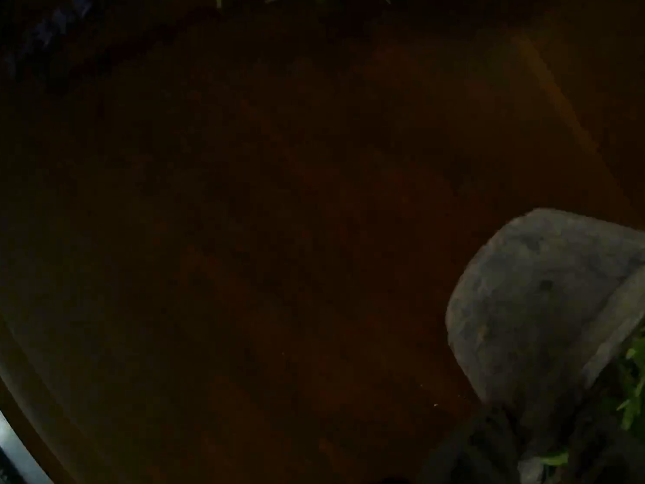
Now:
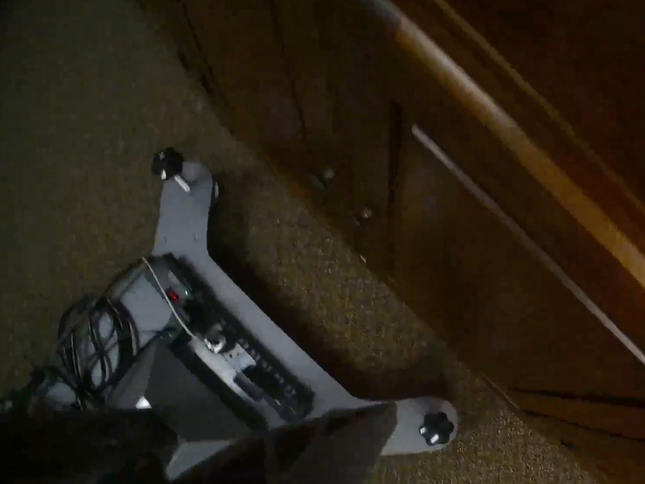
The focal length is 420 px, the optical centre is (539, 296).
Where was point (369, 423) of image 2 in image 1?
on the gripper
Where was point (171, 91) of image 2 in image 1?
out of view
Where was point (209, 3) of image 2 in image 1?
out of view
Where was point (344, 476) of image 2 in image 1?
on the gripper
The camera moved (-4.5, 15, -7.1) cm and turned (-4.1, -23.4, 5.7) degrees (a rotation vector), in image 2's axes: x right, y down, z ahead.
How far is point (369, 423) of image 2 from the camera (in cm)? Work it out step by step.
Match in image 1: it moves with the camera, so can't triangulate
Depth by eye ≈ 10.0 cm
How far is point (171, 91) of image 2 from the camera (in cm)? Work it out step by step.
Match in image 1: out of view, so can't triangulate
Depth by eye ≈ 81.8 cm
